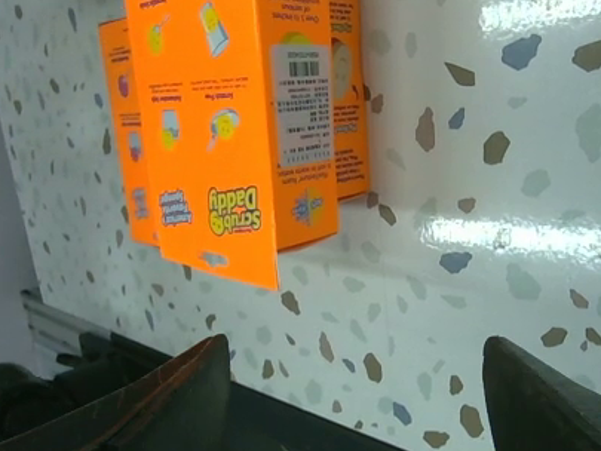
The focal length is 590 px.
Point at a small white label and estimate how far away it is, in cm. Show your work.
Position in the image: (300, 66)
Edge pixels: (299, 44), (309, 163)
Size in the image = sqrt((309 - 299)^2 + (163 - 44)^2) = 119 px
True size: about 4.9 cm
Distance from the camera = focal length * true size / size in the image = 590 * 4.9 / 119 = 24.3 cm
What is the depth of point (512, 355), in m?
0.12
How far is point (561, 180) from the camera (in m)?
0.25
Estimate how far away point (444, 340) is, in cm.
31.4
